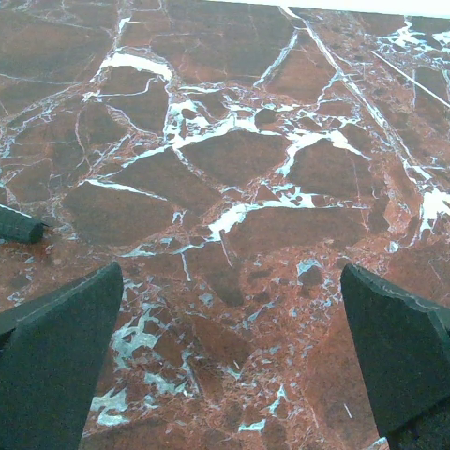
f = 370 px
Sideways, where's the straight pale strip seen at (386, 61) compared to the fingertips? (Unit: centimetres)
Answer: Looks like 17.4 cm right.
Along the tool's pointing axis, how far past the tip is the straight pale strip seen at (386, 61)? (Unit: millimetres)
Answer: 309 mm along the approach axis.
